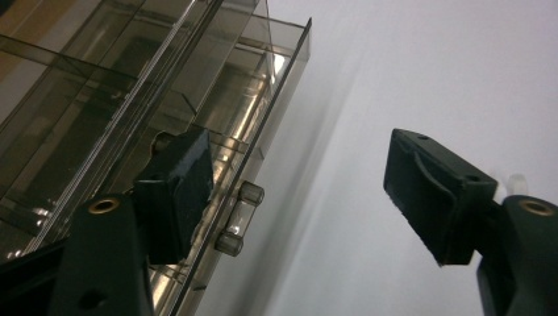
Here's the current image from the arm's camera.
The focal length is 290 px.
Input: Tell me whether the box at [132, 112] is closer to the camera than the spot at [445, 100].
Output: yes
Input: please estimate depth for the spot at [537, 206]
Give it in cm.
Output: 6.8 cm
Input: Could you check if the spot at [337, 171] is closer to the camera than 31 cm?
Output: yes
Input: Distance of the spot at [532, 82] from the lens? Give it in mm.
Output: 206 mm
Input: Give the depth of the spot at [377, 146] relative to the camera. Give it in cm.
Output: 19.7 cm
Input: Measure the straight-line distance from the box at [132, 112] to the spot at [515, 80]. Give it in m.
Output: 0.254 m
